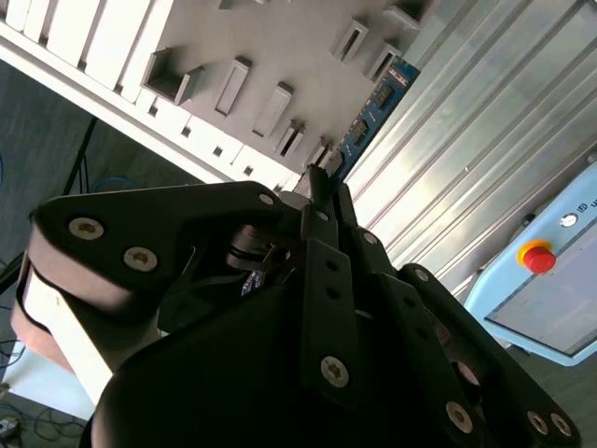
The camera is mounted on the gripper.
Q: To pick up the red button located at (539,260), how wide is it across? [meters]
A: 0.030 meters
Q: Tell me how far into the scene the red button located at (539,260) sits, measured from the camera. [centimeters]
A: 39.4 centimeters
